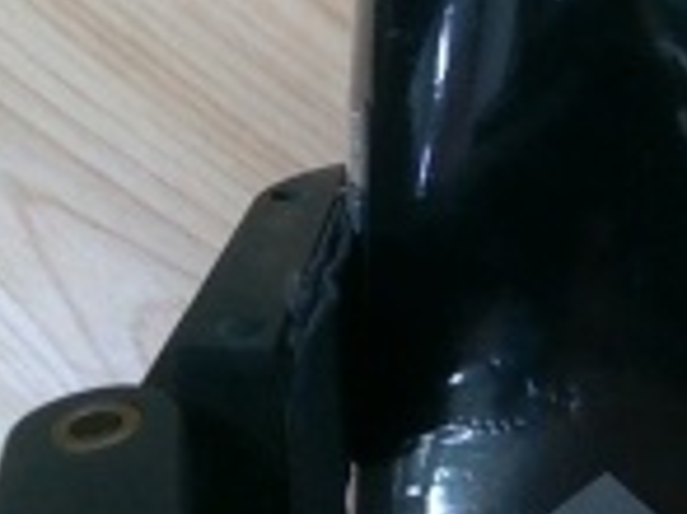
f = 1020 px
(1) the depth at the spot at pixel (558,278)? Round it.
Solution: 8 cm
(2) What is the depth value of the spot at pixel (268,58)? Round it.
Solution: 16 cm
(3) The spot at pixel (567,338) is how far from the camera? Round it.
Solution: 8 cm
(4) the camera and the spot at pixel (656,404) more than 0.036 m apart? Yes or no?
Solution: yes
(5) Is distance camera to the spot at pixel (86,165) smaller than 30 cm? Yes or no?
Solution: yes
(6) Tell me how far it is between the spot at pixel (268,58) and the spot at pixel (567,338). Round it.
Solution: 10 cm
